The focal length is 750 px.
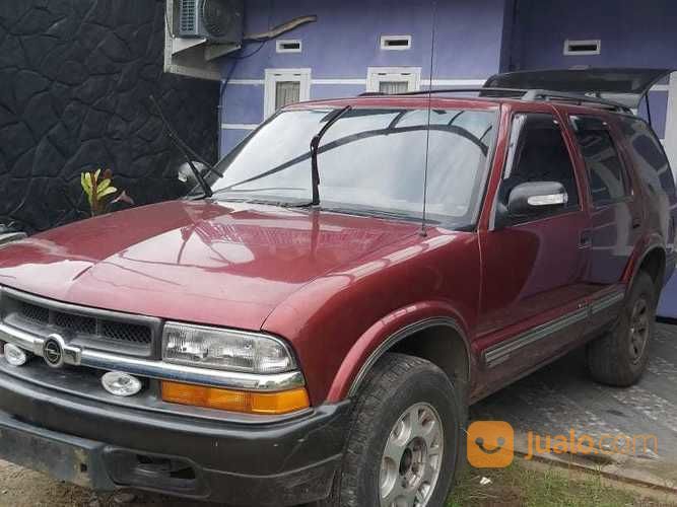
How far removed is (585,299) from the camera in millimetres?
4449

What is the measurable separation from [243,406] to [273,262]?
581 mm

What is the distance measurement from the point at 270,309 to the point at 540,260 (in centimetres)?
192

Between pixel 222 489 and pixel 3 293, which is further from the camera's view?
pixel 3 293

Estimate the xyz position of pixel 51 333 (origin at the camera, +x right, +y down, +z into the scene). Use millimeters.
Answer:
(-1051, 292, 2730)

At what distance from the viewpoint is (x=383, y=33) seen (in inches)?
365

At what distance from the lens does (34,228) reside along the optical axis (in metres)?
8.66

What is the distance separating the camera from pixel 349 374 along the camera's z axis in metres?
2.60

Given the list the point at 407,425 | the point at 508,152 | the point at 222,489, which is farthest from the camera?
the point at 508,152

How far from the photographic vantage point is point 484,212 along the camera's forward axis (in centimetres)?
350

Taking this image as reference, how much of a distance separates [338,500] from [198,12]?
824 cm

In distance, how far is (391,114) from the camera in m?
4.05

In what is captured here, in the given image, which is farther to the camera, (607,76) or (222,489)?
(607,76)

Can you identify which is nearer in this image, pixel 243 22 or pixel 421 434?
pixel 421 434

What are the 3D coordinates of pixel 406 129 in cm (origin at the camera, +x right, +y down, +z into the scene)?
(35, -65, 389)

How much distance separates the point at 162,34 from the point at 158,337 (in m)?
8.15

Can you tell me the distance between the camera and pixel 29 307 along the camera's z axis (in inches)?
113

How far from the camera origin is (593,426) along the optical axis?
4.61 metres

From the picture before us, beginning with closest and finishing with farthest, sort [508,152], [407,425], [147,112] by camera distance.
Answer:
[407,425] → [508,152] → [147,112]

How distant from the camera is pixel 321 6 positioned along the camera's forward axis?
9.66 meters

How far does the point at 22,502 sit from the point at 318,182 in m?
2.05

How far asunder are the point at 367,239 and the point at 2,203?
21.2 feet

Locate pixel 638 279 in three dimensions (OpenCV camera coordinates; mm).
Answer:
(2111, 182, 5242)
